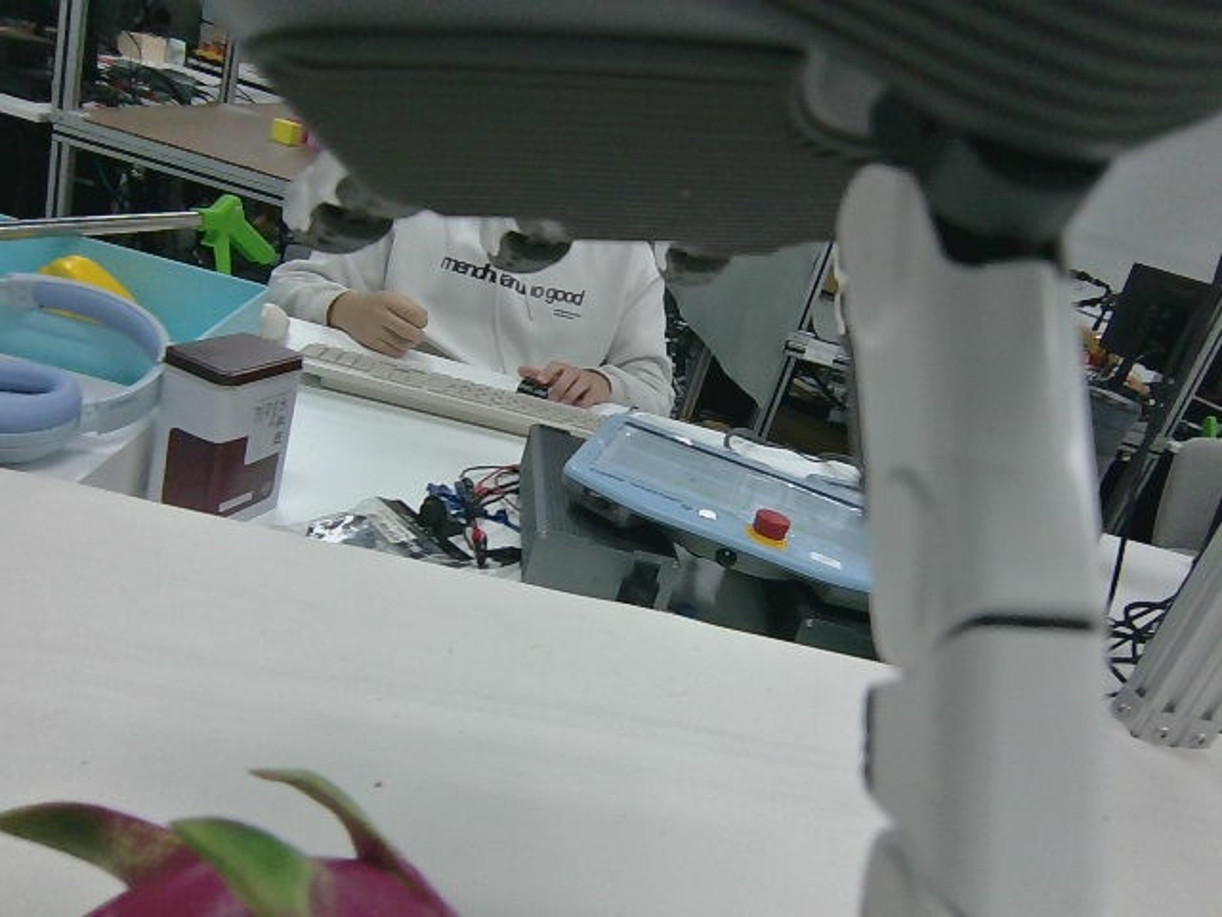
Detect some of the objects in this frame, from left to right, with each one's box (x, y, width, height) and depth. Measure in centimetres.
blue plastic bin: [0, 237, 265, 147]; 87.9 cm
white keyboard: [302, 344, 301, 93]; 99.1 cm
blue control panel box: [563, 413, 310, 181]; 75.0 cm

